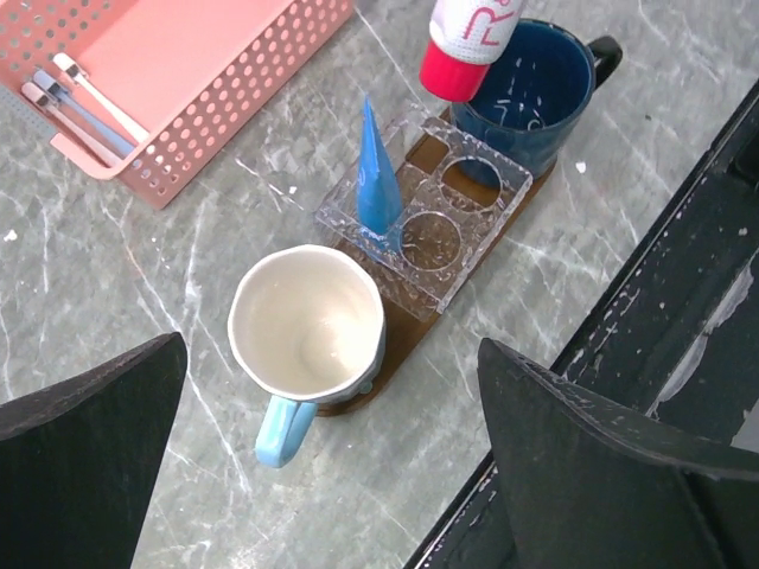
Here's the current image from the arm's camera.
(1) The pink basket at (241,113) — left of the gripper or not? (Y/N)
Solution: Y
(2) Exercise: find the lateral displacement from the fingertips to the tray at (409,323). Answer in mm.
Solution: Right by 48 mm
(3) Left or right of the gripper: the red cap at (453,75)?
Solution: Right
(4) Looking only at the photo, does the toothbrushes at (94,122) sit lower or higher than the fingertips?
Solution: Higher
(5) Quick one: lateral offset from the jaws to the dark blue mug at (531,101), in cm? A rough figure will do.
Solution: Right by 14 cm
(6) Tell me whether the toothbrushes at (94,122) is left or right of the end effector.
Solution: Left
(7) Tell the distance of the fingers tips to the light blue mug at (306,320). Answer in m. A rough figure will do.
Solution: Approx. 0.20 m
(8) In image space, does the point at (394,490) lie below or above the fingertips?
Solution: Below
